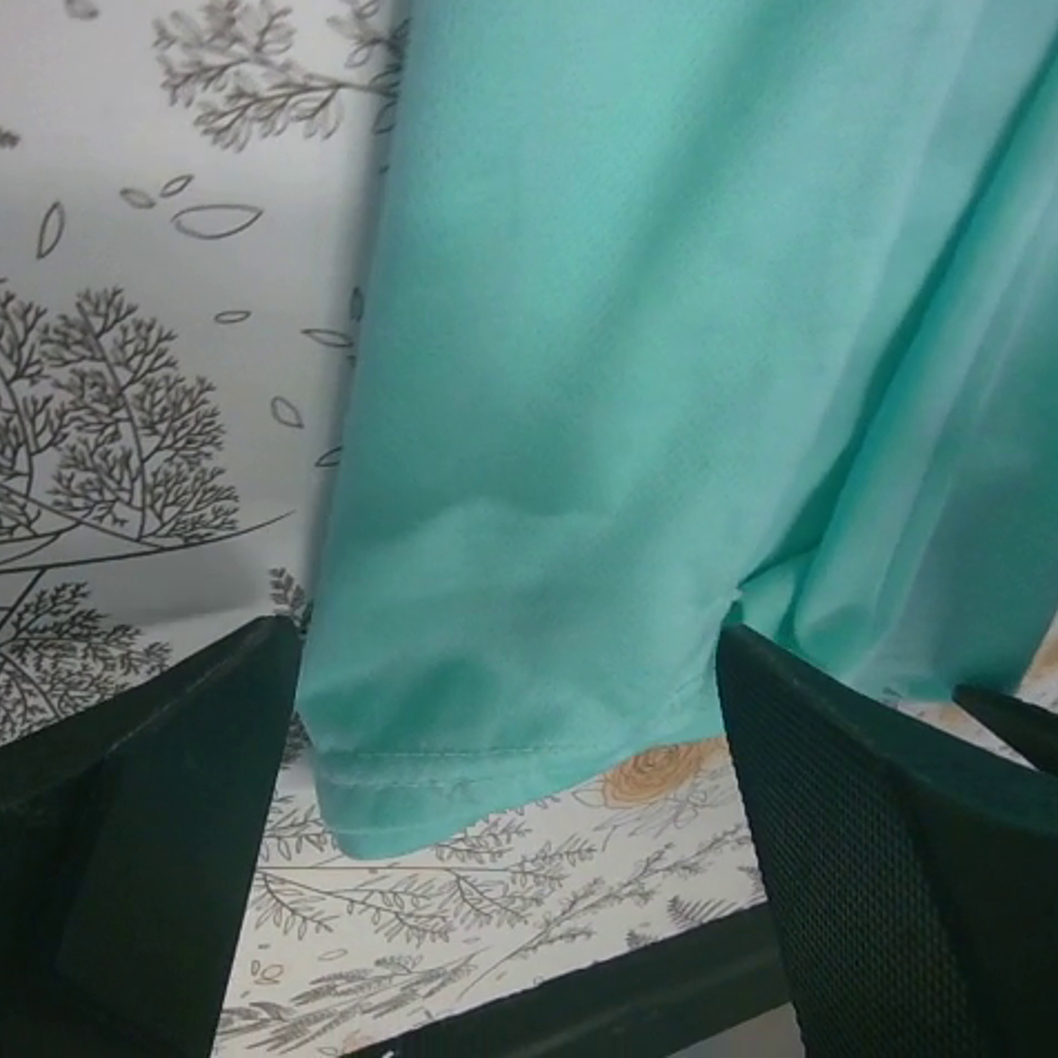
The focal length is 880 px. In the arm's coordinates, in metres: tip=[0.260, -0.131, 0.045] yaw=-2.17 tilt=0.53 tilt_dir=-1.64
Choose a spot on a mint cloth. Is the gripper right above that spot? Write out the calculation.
Mint cloth: at (783, 303)
Going straight down, the gripper lands at: (458, 582)
Error right in the picture ≈ 0.062 m
Error up in the picture ≈ 0.046 m
Picture right, in the arm's axes = (cos(yaw), sin(yaw)) = (cos(-2.17), sin(-2.17)) = (-0.564, -0.826)
Picture up, in the arm's axes = (-sin(yaw), cos(yaw)) = (0.826, -0.564)
Move = error right × picture right + error up × picture up = 0.062 × (-0.564, -0.826) + 0.046 × (0.826, -0.564) = (0.003, -0.077) m
Target = tip + move = (0.260, -0.131) + (0.003, -0.077) = (0.263, -0.208) m
Length of the move = √(0.003² + (-0.077)²) = 0.077 m
Lined up (within 0.02 m)? 0.077 ≥ 0.02, so no
